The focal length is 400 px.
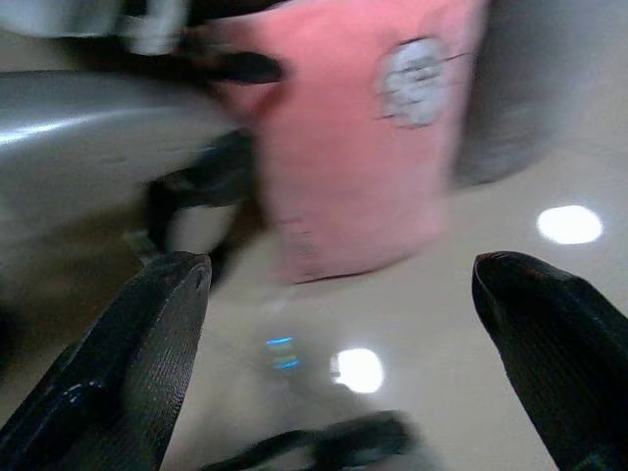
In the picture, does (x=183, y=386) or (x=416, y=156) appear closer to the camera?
(x=183, y=386)

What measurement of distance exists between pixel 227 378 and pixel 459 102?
0.470 metres

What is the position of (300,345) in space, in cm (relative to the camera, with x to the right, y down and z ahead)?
(-1.5, 16.4, 58.6)

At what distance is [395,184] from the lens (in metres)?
0.452

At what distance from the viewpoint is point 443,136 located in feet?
1.421

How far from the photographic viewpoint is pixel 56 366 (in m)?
0.061

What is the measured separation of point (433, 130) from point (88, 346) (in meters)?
0.407

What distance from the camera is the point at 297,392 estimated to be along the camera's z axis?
1.857ft

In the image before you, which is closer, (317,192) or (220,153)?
(220,153)

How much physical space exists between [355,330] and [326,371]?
0.236 feet

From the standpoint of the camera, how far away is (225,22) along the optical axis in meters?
0.331

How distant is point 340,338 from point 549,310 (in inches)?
21.08

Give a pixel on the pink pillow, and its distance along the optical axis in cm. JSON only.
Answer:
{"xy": [364, 147], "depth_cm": 40.6}

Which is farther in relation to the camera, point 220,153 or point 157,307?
point 220,153

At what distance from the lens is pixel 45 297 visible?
0.788m

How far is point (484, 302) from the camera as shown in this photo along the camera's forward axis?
0.098 m

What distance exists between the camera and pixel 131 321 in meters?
0.067

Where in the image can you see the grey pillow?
(541, 88)

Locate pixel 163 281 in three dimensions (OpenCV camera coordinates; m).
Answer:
(-0.029, 0.009, 0.078)
